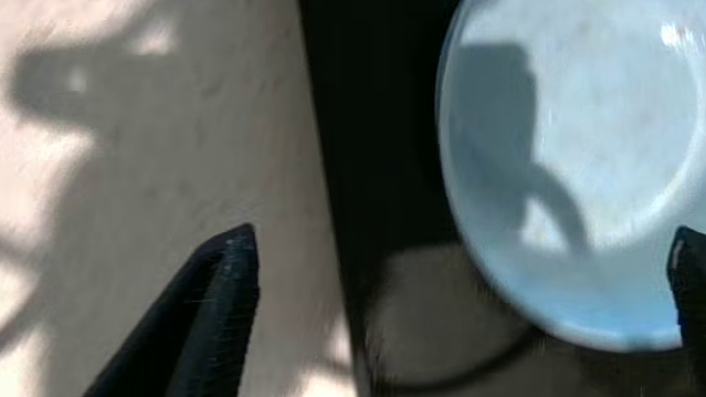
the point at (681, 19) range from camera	21.2 cm.
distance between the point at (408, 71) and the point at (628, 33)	6.6 cm.
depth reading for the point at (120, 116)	20.9 cm.
